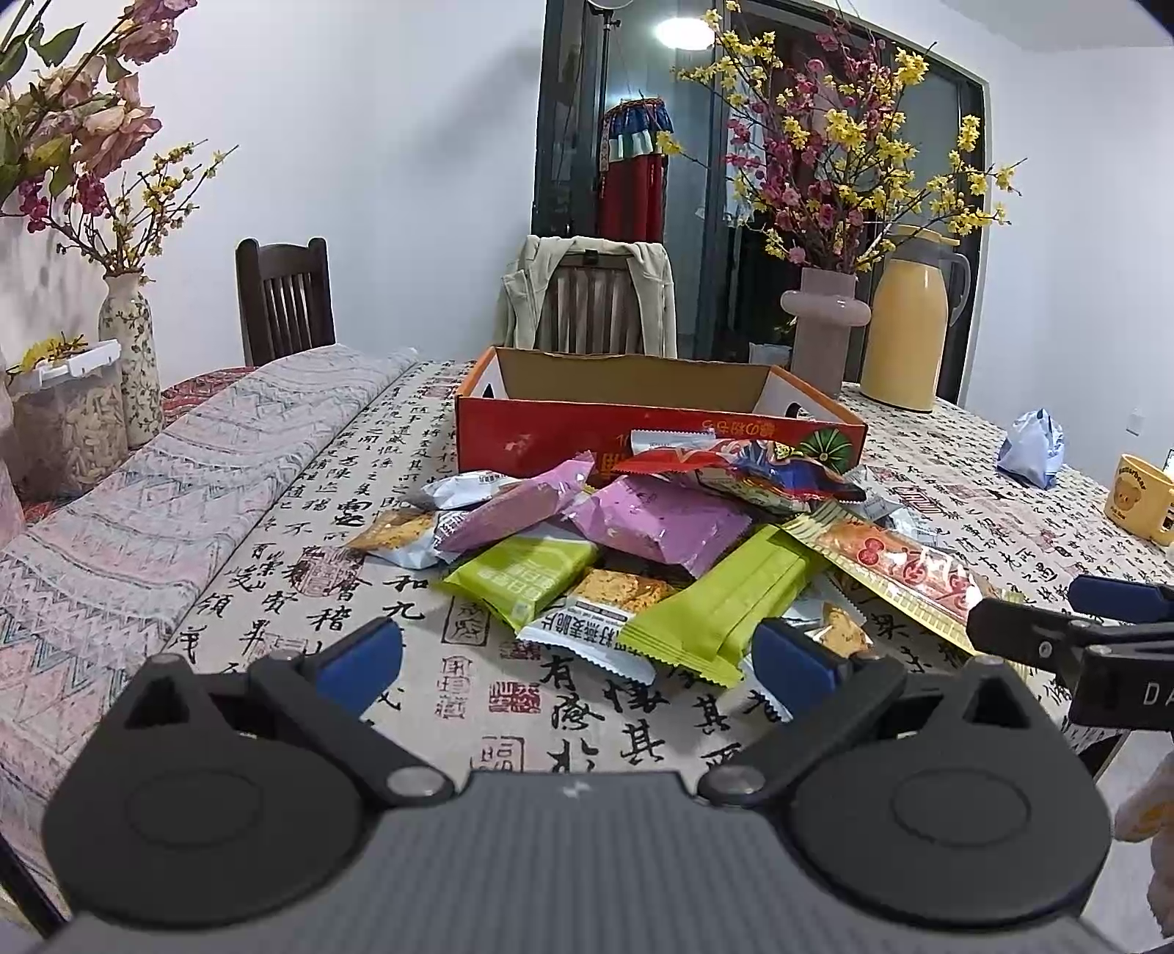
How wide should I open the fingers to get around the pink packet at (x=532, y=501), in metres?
~0.025 m
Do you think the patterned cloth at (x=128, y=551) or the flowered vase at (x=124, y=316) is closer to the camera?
the patterned cloth
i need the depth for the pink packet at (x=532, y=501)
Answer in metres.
~0.287 m
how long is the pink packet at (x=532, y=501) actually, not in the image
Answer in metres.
~0.100 m
